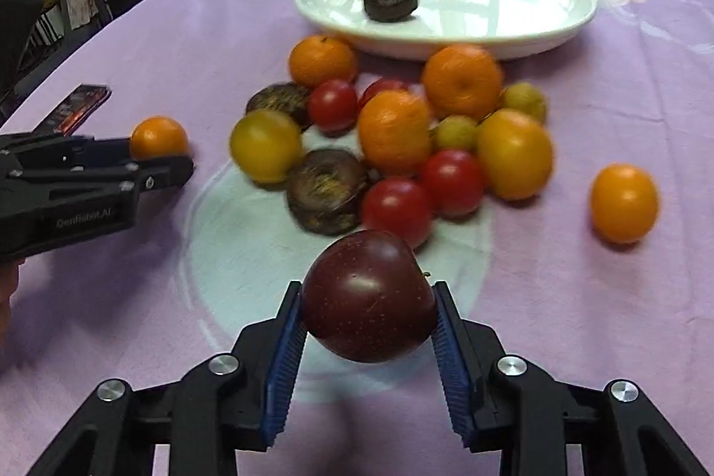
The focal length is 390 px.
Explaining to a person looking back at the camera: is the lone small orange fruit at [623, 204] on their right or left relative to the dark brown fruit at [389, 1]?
Left
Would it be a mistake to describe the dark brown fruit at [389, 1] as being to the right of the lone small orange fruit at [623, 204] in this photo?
Yes
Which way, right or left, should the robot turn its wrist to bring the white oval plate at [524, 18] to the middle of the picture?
Right
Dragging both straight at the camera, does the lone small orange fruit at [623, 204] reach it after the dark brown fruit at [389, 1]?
No
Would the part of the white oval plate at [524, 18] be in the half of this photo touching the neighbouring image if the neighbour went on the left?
No
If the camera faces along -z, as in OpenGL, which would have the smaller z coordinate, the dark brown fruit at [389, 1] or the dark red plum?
The dark brown fruit
